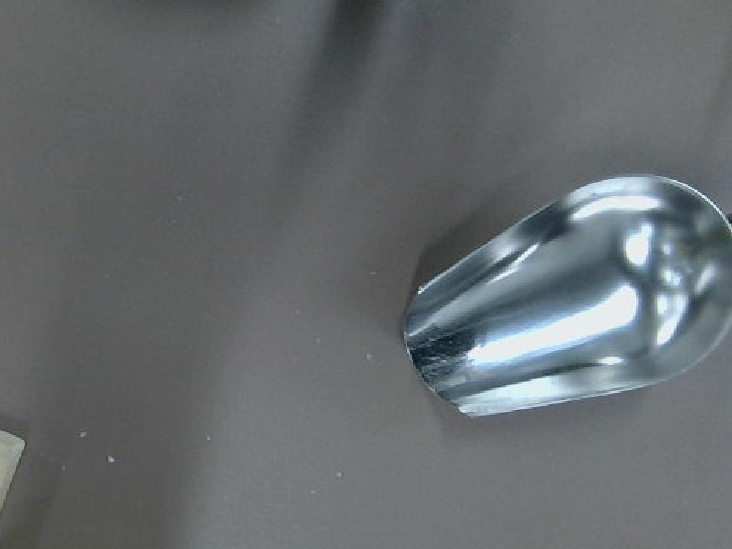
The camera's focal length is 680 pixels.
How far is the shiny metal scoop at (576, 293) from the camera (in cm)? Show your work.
Actual size ~ 9.4 cm
Edges: (551, 204), (606, 394)
Size in the image = sqrt((606 - 551)**2 + (394 - 204)**2) = 198 px
Depth = focal length * actual size / size in the image = 680 * 9.4 / 198 = 32.3 cm
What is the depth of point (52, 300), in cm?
35.0
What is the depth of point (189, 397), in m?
0.35
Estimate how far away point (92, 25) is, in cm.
34.2
